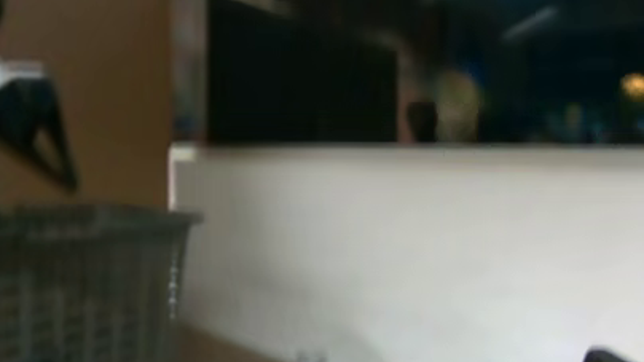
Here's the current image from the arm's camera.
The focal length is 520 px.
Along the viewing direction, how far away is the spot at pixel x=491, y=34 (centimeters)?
Approximately 77.2cm.

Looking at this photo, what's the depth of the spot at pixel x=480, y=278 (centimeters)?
I'd say 69.8cm.

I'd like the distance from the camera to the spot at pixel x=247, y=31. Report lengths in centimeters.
Depth: 110.9cm.

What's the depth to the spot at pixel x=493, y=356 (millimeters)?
Around 686mm.

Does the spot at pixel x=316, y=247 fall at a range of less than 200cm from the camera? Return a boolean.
true

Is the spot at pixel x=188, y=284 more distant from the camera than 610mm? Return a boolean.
true

